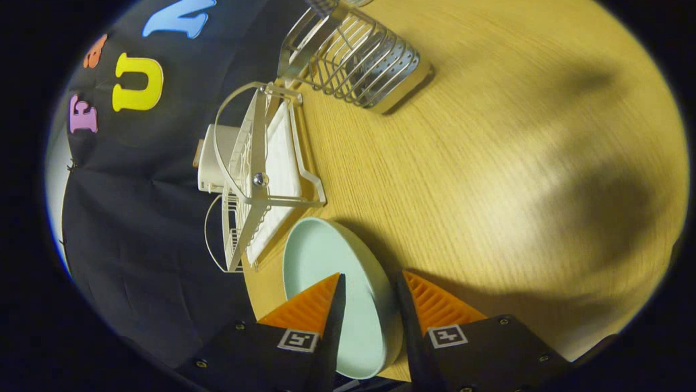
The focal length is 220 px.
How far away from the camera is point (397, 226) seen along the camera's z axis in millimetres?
157

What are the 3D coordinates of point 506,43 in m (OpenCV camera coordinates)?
(0.111, -0.128, 0.089)

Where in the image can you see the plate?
[328,268]

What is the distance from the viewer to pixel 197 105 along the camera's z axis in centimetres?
61.2

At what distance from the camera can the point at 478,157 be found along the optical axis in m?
0.11

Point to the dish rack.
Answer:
(263, 173)

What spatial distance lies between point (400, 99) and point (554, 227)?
0.526 ft

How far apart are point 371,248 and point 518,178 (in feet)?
0.41

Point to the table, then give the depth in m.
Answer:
(506,139), 0.098 m

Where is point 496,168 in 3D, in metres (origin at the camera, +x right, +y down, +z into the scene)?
(0.082, -0.017, 0.102)

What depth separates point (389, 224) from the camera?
0.16m

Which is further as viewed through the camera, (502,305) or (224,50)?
(224,50)

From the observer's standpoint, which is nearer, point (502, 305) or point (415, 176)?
point (502, 305)

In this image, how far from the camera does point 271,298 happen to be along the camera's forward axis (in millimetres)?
411

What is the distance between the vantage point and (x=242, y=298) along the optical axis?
0.90 metres

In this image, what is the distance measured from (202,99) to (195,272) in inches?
34.00

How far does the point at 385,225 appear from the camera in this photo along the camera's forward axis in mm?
168

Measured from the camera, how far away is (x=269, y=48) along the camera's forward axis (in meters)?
0.51

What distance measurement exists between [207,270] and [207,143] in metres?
0.73

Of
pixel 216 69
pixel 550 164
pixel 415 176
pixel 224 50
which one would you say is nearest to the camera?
pixel 550 164
